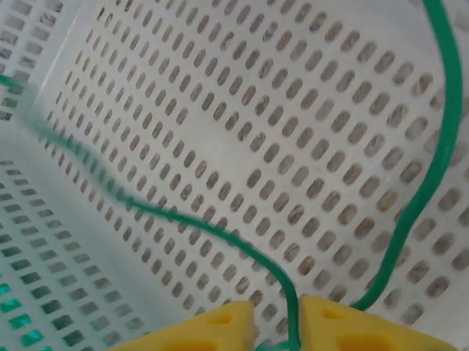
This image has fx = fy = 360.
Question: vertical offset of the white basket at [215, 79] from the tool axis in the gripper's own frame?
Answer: up by 39 millimeters

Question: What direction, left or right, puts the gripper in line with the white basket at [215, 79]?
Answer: left

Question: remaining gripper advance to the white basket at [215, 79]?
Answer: 129 millimeters

